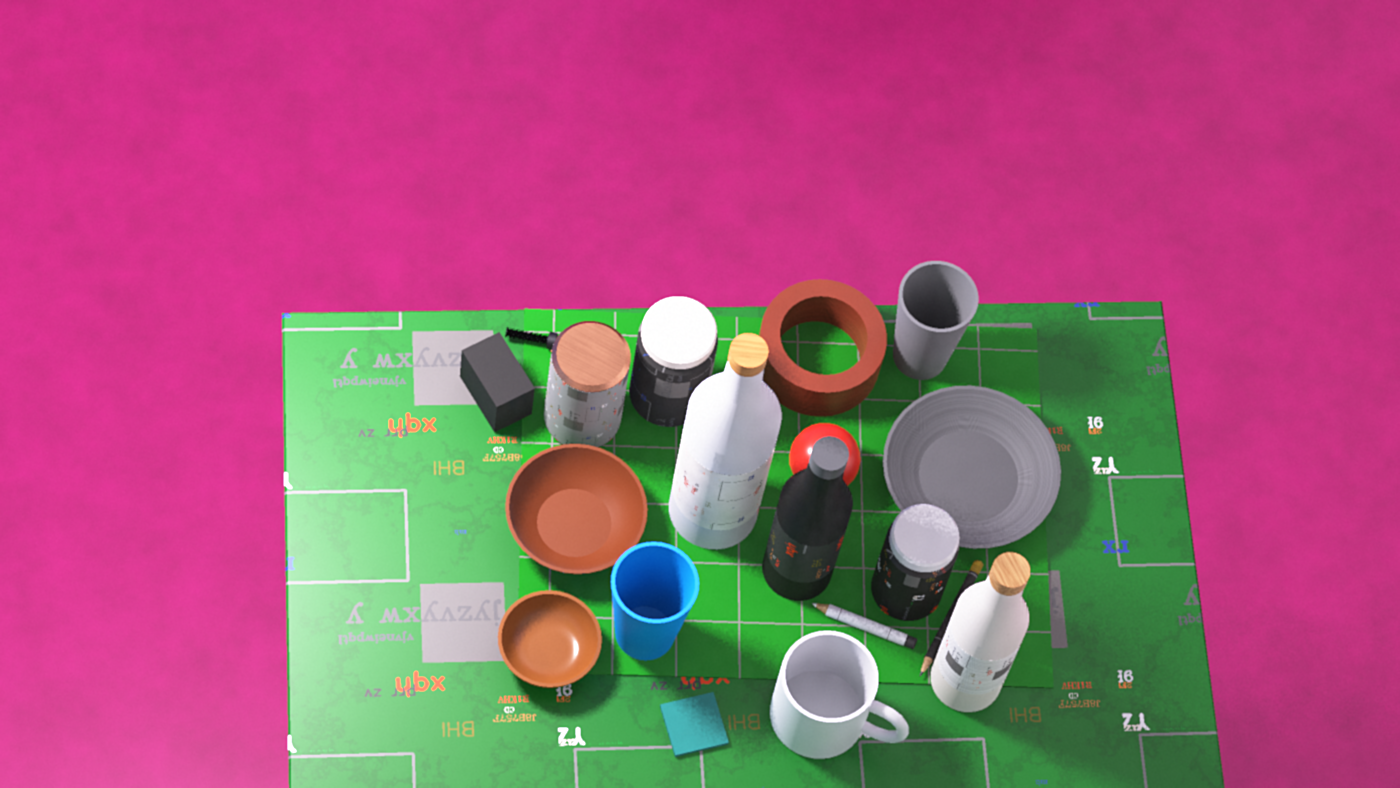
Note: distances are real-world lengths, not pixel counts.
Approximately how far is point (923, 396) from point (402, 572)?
474mm

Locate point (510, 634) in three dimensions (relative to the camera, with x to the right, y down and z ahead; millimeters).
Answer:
(-157, 200, 3112)

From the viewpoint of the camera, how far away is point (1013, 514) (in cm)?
320.6

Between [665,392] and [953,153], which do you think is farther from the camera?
[953,153]

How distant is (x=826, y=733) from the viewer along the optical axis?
304.9cm

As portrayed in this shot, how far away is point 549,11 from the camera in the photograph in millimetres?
4445

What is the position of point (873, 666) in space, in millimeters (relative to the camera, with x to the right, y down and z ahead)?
(141, 222, 3051)

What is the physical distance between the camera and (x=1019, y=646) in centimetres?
304.3

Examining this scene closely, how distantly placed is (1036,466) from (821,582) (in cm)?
22.7

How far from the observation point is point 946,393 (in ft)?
10.614

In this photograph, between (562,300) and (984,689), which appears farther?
(562,300)

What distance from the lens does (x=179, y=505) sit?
4124 mm

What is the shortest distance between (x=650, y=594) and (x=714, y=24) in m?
1.466

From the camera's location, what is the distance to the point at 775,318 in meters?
3.224

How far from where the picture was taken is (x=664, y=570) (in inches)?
121.52

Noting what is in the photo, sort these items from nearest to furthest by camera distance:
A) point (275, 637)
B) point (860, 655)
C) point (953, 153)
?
point (860, 655) → point (275, 637) → point (953, 153)

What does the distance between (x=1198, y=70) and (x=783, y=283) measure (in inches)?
23.32
